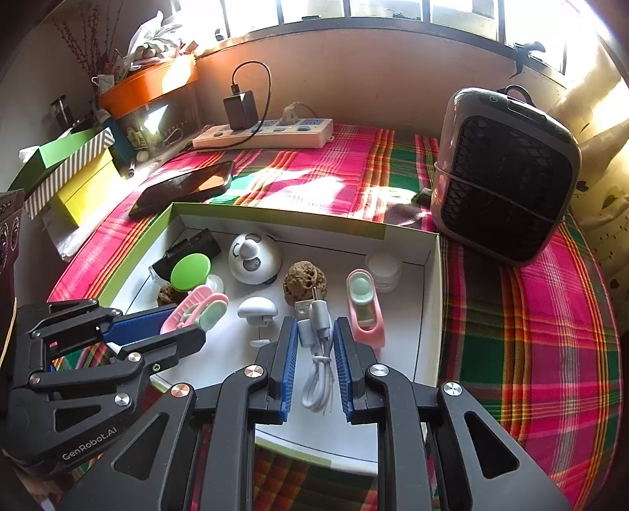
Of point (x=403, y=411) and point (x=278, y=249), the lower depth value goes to point (x=403, y=411).
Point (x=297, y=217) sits 0.178 metres from the camera.
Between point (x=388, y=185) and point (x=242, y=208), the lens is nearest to point (x=242, y=208).
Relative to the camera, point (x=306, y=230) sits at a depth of 0.184 metres.
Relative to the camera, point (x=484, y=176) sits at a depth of 0.131 metres.
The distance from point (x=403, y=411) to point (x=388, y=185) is 0.240 metres.
